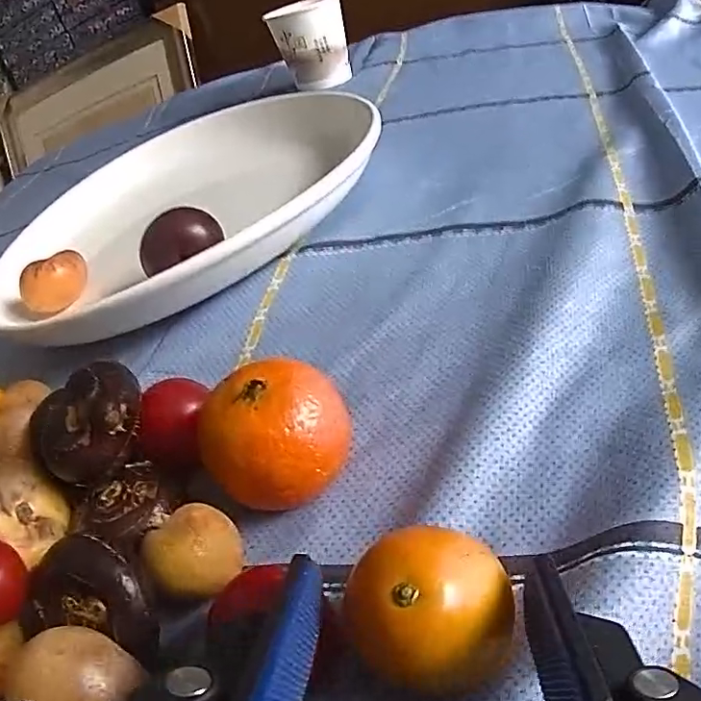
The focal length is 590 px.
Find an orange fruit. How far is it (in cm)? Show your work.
Position in the image: (428, 608)
Opposite edges: (343, 610), (513, 610)
Apparent size = 513 − 343 = 170 px
Physical size ≈ 3.4 cm
Distance from the camera = focal length × physical size / apparent size = 590 × 3.4 / 170 = 11.8 cm
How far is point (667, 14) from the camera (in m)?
0.418
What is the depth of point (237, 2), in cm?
106.5
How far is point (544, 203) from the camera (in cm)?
25.8
